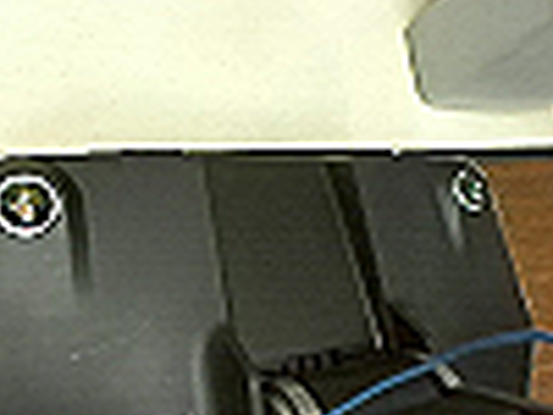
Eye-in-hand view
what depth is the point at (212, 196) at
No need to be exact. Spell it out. Five hundred sixty-six millimetres.
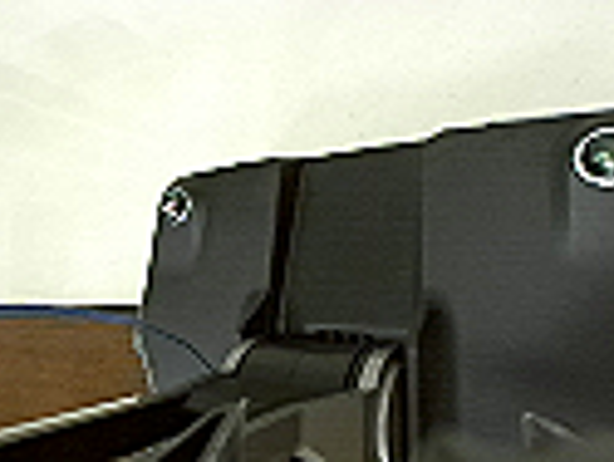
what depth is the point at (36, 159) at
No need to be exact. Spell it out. One thousand four hundred six millimetres.
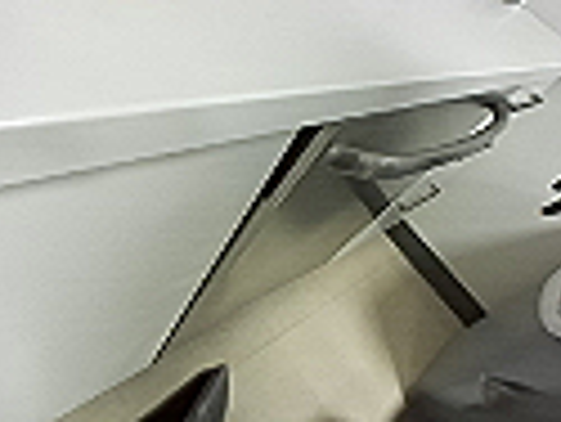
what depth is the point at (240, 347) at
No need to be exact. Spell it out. One thousand one hundred twenty millimetres.
